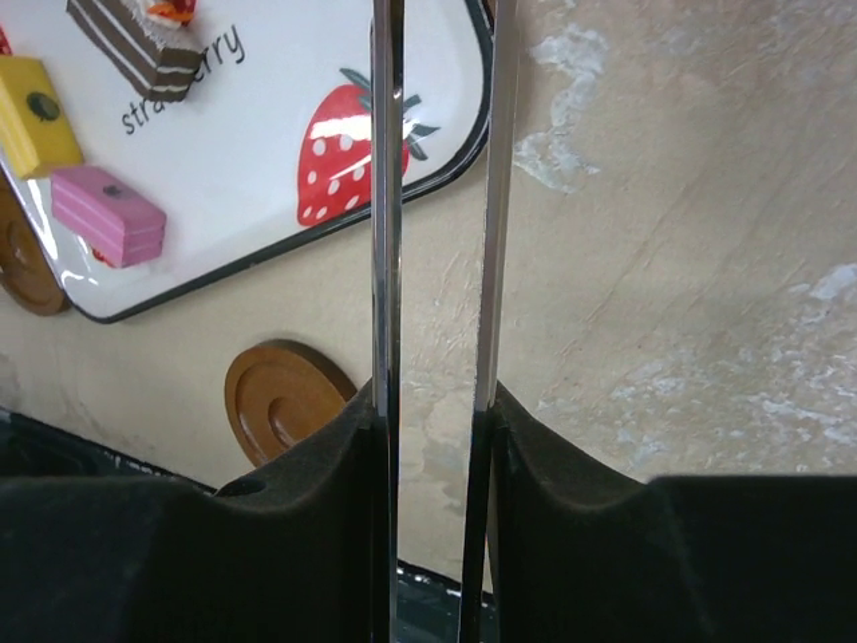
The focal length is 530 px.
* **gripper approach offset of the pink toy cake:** 15.6 cm
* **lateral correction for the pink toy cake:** Left
